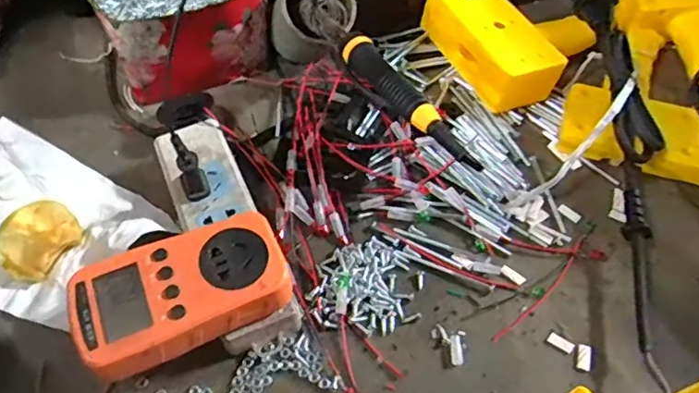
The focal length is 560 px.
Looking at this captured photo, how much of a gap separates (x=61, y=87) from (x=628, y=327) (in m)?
0.485

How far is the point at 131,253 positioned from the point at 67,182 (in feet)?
0.425

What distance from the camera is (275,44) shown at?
1.654 ft

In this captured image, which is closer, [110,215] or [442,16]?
[110,215]

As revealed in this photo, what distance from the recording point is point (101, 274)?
1.060ft

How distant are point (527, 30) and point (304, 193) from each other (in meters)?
0.235

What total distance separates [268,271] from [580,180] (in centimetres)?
27.2

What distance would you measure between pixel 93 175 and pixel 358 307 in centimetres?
23.3

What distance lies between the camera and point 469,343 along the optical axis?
0.379m

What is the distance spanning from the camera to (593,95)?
470 millimetres

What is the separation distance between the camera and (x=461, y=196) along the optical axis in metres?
0.440

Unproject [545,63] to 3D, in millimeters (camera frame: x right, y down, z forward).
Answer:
(156, -106, 470)

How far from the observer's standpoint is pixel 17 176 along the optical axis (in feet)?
1.305

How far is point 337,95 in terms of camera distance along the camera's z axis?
49.4 cm

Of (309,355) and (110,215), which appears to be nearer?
(309,355)

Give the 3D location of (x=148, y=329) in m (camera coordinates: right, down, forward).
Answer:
(-0.113, 0.075, 0.301)

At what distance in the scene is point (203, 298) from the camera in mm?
316

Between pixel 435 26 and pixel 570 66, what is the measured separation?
5.11 inches

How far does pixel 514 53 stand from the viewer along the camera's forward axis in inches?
18.58

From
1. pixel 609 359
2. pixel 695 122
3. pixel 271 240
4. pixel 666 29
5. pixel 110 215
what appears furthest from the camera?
pixel 666 29

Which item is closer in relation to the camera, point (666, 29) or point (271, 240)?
point (271, 240)

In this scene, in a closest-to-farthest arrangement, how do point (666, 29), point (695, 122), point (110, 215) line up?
1. point (110, 215)
2. point (695, 122)
3. point (666, 29)

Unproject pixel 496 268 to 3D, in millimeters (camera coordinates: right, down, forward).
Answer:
(104, 52, 409)
